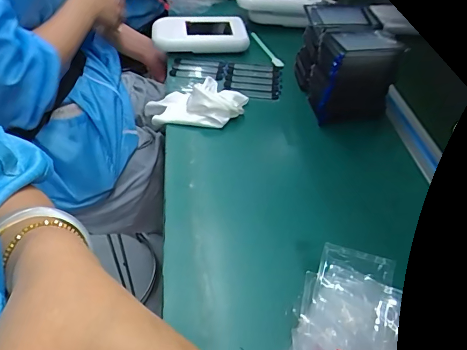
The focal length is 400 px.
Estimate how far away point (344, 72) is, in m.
0.51
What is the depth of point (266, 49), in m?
0.67
